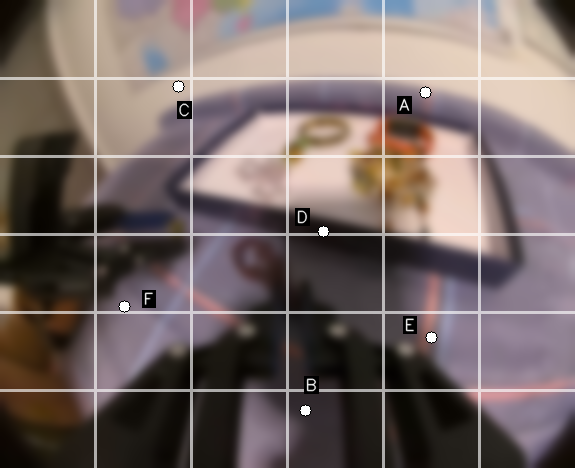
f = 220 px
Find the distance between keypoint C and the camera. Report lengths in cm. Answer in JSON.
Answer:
{"answer_cm": 42.1}
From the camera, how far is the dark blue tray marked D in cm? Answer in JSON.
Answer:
{"answer_cm": 13.4}
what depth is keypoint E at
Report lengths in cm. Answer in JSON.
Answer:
{"answer_cm": 9.5}
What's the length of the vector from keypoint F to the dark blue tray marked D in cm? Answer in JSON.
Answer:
{"answer_cm": 18.0}
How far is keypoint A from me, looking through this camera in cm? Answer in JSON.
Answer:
{"answer_cm": 22.4}
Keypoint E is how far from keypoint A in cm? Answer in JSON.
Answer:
{"answer_cm": 31.0}
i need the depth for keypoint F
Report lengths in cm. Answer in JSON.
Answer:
{"answer_cm": 14.8}
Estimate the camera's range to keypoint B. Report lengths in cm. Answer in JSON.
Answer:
{"answer_cm": 8.6}
